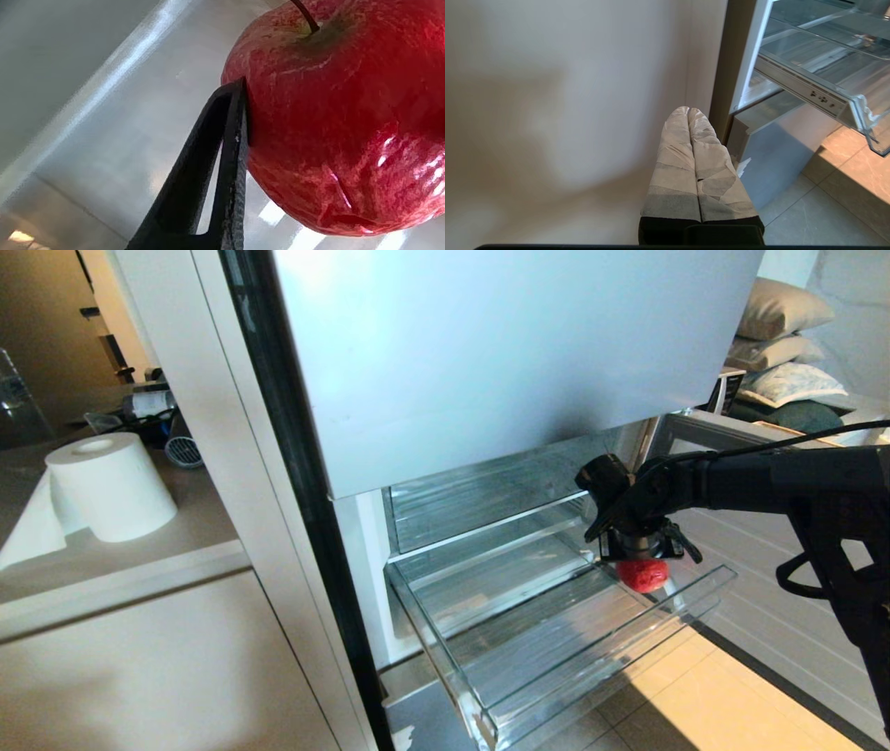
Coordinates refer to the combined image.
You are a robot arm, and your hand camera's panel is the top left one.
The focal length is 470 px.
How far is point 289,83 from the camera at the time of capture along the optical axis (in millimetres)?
116

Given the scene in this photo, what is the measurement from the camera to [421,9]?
112 mm

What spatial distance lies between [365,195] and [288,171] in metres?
0.021

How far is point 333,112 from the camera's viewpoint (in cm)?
10.9

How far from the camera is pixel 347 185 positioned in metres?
0.112

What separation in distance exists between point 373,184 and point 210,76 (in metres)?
0.185

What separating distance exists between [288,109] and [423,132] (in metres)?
0.034

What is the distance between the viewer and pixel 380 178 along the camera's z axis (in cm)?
10.9

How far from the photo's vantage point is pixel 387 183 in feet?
0.361

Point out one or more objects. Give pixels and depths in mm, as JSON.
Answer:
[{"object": "fruit", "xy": [351, 100], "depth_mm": 107}]

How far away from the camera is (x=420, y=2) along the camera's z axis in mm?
113

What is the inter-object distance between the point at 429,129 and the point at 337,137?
23 millimetres

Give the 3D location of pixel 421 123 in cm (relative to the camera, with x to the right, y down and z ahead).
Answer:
(4.8, 0.0, 10.6)

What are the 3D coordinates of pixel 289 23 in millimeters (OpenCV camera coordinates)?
(20, -30, 136)

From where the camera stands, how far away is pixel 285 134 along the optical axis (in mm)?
117
